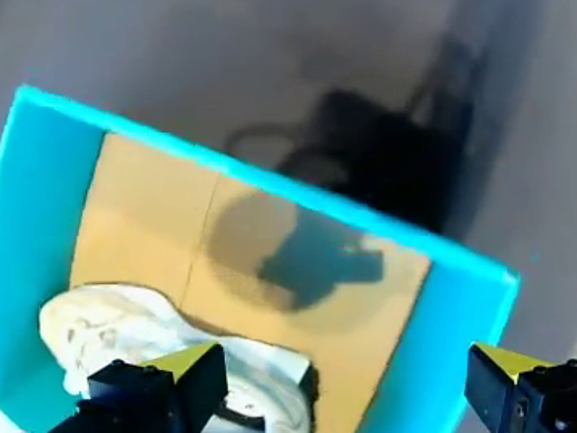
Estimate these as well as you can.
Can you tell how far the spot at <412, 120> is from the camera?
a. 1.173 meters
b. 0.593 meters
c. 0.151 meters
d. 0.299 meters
d
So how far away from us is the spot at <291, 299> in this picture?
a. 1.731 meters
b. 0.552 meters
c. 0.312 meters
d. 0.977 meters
c
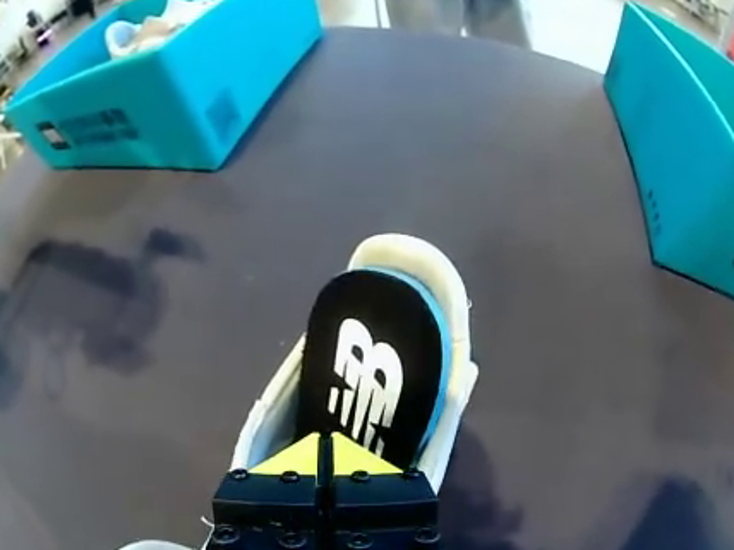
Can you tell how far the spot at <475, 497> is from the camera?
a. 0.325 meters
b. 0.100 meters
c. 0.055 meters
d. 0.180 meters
d
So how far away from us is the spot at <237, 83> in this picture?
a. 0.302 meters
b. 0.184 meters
a
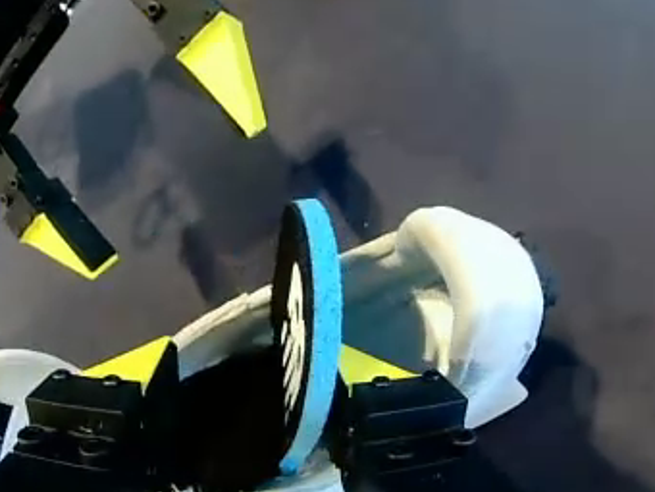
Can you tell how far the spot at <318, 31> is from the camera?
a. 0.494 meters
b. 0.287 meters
b
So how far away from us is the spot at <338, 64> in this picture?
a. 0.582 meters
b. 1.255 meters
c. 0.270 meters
c
